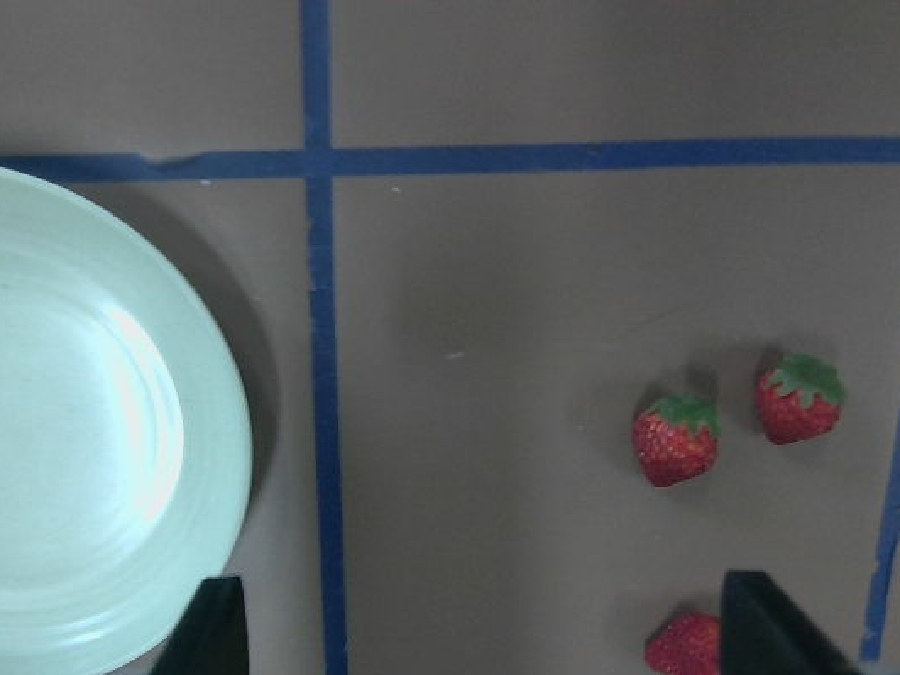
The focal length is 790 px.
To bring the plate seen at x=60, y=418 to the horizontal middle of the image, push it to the right.
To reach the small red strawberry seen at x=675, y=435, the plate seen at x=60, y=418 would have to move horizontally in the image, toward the right.
